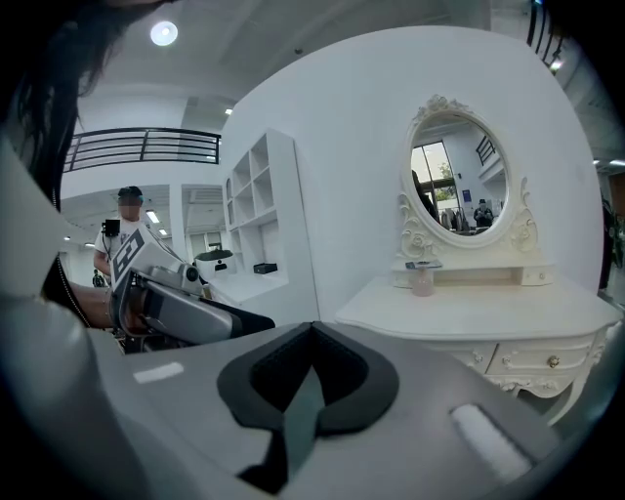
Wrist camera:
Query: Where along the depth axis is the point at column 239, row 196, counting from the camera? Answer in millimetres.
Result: around 1364 millimetres
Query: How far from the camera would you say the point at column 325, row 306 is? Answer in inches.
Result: around 43.7 inches
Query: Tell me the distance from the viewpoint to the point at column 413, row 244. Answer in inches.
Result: around 23.5 inches
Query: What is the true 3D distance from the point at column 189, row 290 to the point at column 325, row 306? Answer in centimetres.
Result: around 107.7 centimetres
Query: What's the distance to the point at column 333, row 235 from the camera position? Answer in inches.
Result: around 38.1 inches
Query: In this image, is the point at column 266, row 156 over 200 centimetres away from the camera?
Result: no
